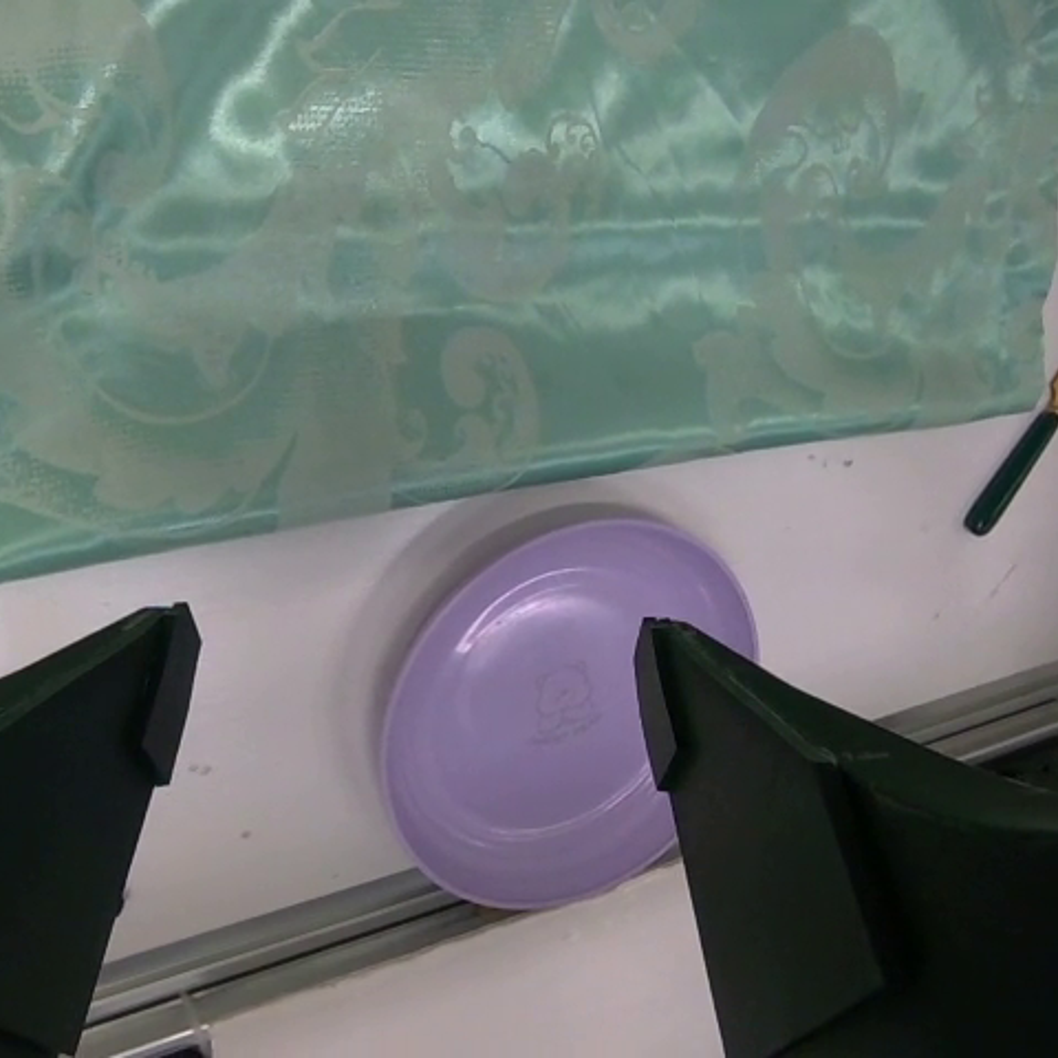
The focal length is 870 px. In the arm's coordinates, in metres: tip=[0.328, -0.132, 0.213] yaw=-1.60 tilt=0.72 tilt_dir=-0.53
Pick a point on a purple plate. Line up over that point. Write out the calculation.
Purple plate: pixel (525, 803)
Spot straight below the gripper: (230, 455)
Error right in the picture ≈ 0.133 m
Error up in the picture ≈ -0.182 m
Picture right, in the arm's axes = (cos(yaw), sin(yaw)) = (cos(-1.60), sin(-1.60)) = (-0.029, -1.000)
Picture up, in the arm's axes = (-sin(yaw), cos(yaw)) = (1.000, -0.029)
Move = error right × picture right + error up × picture up = 0.133 × (-0.029, -1.000) + (-0.182) × (1.000, -0.029) = (-0.186, -0.128) m
Goal = tip + move = (0.328, -0.132) + (-0.186, -0.128) = (0.142, -0.260) m
Length of the move = √((-0.186)² + (-0.128)²) = 0.226 m
Lined up to begin with (within 0.02 m)? 0.226 ≥ 0.02, so no
